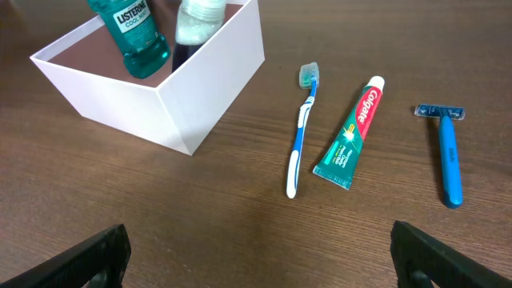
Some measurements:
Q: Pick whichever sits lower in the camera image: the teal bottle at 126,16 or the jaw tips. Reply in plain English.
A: In the camera image, the jaw tips appear lower than the teal bottle at 126,16.
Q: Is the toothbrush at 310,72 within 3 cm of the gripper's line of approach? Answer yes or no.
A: No
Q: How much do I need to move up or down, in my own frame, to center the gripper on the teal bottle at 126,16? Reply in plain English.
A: That's 8.2 cm up, gripper frame.
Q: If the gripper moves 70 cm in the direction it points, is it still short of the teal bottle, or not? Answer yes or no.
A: No
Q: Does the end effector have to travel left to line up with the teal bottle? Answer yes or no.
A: Yes
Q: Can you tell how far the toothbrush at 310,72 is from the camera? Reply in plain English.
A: It's roughly 32.7 cm from the lens.
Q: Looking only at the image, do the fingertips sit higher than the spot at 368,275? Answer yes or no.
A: Yes.
